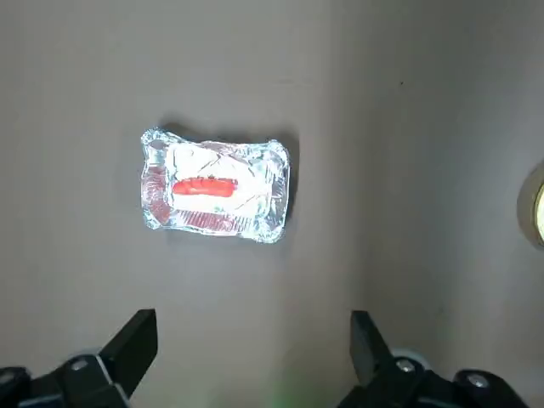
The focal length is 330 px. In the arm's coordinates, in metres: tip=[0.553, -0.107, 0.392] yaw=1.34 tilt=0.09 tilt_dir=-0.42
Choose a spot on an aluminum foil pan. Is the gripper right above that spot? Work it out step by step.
Aluminum foil pan: pixel (216, 187)
Going straight down, the gripper lands at: (276, 190)
Offset right in the image: about -0.095 m
Offset up in the image: about 0.003 m
Image right, in the arm's axes = (cos(yaw), sin(yaw)) = (cos(1.34), sin(1.34)) = (0.229, 0.973)
Image up, in the arm's axes = (-sin(yaw), cos(yaw)) = (-0.973, 0.229)
Move = offset right * image right + offset up * image up = -0.095 * (0.229, 0.973) + 0.003 * (-0.973, 0.229) = (-0.025, -0.092) m
Goal = tip + move = (0.553, -0.107) + (-0.025, -0.092) = (0.528, -0.199) m
Distance to move = sqrt((-0.025)^2 + (-0.092)^2) = 0.095 m
Lined up (within 0.02 m)? 0.095 >= 0.02, so no
